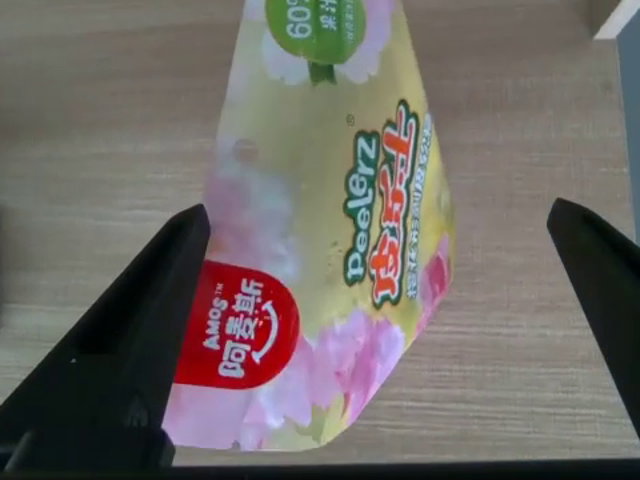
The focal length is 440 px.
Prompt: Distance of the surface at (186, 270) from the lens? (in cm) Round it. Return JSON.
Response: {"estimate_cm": 10}

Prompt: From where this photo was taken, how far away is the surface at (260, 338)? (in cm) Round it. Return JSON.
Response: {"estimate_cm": 12}

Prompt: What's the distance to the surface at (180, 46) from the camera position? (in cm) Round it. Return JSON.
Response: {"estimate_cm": 36}

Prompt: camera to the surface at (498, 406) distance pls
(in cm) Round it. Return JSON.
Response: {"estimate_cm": 27}

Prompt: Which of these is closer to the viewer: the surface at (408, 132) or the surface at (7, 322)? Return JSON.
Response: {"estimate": "surface at (408, 132)"}

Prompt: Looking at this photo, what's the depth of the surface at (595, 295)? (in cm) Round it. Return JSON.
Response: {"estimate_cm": 10}

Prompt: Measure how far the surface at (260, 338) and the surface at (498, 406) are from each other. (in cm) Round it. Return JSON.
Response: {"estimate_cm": 22}

